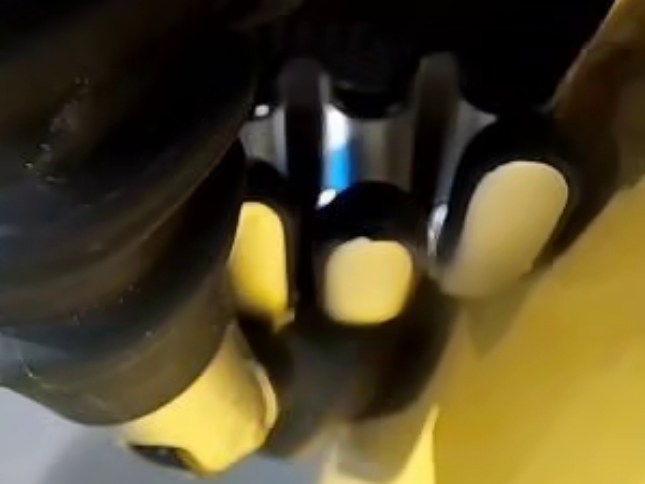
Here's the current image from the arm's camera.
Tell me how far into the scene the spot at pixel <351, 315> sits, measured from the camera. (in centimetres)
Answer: 12.2
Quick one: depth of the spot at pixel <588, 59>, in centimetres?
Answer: 14.1
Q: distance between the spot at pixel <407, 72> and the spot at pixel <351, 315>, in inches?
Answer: 1.7
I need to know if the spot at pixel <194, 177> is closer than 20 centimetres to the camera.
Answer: yes
